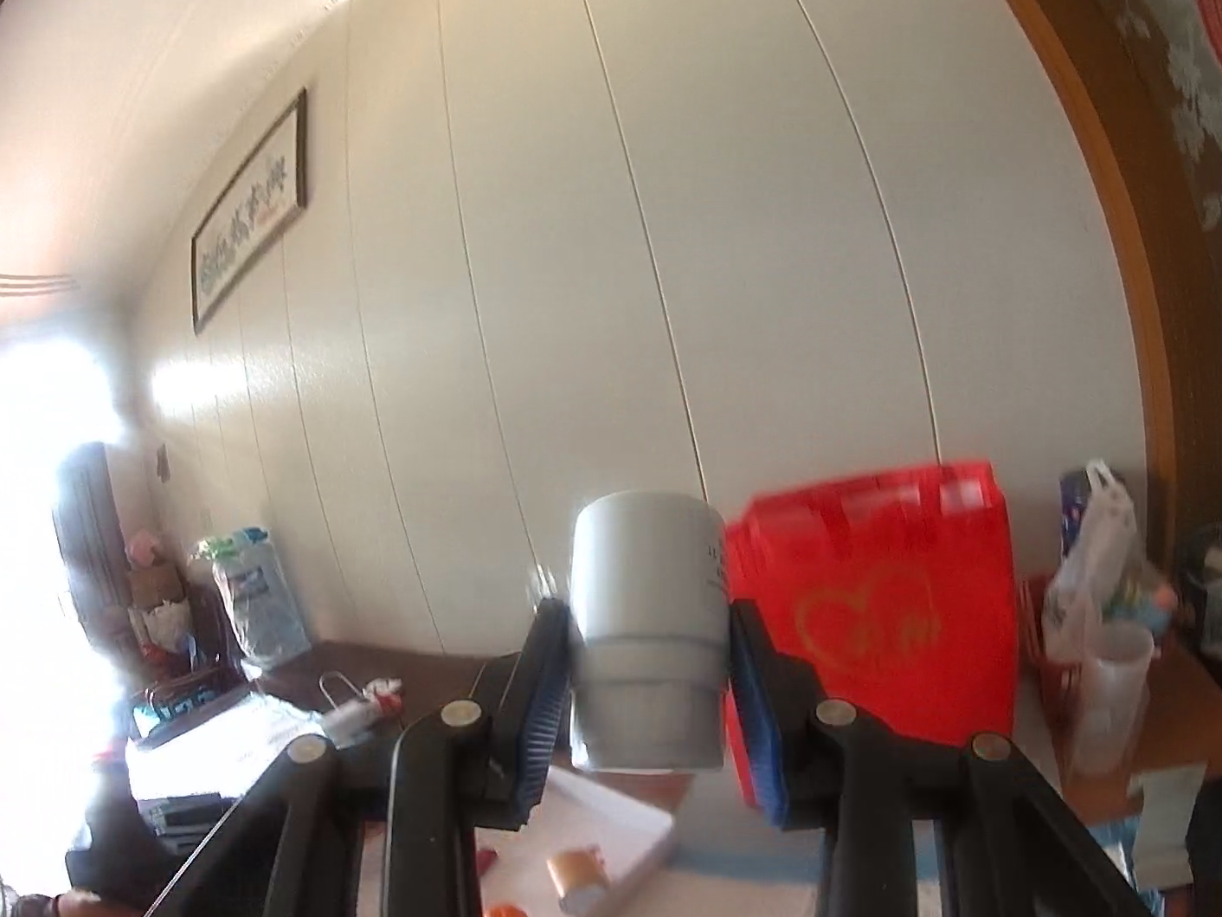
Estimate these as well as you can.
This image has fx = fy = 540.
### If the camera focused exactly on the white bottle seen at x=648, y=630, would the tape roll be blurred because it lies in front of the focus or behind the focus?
behind the focus

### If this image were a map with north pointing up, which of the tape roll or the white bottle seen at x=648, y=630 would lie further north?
the white bottle

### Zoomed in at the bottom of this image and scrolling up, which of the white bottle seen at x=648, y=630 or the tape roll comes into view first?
the tape roll

